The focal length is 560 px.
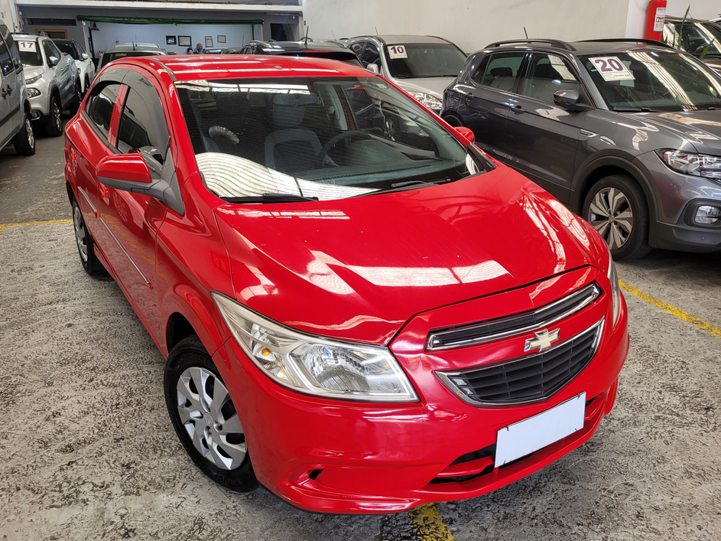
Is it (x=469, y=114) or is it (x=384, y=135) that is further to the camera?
(x=469, y=114)

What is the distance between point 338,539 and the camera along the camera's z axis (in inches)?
73.4

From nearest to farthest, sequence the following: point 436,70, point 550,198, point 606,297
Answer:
point 606,297
point 550,198
point 436,70

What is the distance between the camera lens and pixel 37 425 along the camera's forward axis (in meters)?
2.40

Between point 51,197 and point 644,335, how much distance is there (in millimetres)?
5717

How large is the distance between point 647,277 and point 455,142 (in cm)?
215

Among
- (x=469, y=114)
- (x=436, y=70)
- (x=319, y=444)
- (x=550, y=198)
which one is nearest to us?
(x=319, y=444)

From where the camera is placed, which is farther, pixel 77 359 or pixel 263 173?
pixel 77 359

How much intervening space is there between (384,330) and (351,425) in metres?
0.27

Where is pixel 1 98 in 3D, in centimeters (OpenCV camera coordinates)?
(-416, -199, 646)

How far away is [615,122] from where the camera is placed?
13.6 feet

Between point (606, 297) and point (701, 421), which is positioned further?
point (701, 421)

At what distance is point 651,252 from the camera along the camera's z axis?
14.7 feet

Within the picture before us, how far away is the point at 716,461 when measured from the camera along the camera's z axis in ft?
7.31

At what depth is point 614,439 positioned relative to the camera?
235 cm

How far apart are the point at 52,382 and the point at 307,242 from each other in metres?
1.72

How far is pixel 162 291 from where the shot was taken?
83.7 inches

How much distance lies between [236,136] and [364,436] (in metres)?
1.36

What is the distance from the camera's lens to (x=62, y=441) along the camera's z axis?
2302mm

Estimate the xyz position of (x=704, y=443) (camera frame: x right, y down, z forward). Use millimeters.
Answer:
(1402, 704, 2331)

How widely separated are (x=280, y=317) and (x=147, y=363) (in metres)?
1.60

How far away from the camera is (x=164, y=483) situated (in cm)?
208

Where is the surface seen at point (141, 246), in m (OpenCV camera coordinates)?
(-0.91, -0.10, 2.33)
